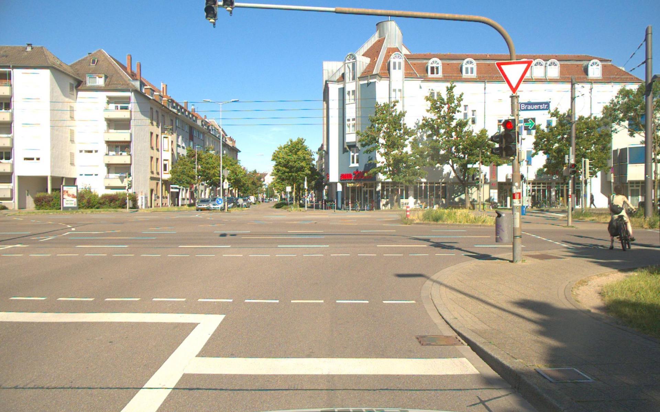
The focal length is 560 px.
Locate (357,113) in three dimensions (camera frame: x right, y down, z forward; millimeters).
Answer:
(2429, -9307, 60644)

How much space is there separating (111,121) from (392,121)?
124 feet

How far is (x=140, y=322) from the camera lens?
6.93 metres

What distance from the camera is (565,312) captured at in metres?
7.38

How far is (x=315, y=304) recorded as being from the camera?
8253 millimetres

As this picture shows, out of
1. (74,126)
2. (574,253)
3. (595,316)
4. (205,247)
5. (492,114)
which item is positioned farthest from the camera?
(74,126)

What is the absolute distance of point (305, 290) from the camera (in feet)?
30.7

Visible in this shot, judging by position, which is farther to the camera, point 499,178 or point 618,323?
point 499,178

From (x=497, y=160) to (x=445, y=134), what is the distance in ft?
22.0

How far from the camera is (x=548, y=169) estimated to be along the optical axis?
52310 mm

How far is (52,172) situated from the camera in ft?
200

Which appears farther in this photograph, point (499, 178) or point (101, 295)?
point (499, 178)

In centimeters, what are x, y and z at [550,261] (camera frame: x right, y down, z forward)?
(496, 130, 1282)

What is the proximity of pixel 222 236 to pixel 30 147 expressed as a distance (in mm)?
50110

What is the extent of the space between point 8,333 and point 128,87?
6692 cm

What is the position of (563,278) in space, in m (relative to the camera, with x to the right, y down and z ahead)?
(4.18, 1.32, 10.17)

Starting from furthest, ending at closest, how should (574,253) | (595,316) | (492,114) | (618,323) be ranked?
(492,114) → (574,253) → (595,316) → (618,323)

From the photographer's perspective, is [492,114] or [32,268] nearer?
[32,268]

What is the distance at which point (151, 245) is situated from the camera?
17.2 meters

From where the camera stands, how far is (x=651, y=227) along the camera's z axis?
24.2m

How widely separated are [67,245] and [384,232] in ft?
37.4

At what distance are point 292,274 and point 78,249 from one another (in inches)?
314

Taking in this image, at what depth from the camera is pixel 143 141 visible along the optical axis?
72004 millimetres
